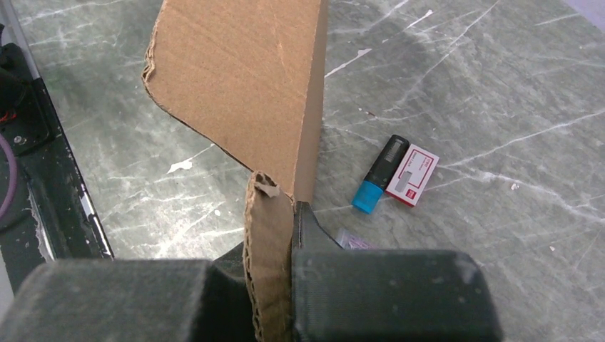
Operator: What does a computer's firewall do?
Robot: Filters network traffic
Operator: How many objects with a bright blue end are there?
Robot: There is one object with a bright blue end.
Operator: distance the small red-and-white packet at <412, 174> and the blue-capped black marker at <378, 174>
Report lengths in inches.
Robot: Around 1.6 inches.
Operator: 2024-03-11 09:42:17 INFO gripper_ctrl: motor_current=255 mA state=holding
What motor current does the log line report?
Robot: The log line reports a motor current of 255 mA.
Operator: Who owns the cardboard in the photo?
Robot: Can't tell from the photo.
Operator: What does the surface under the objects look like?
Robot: It is a grey, marble-like surface with pale streaks.
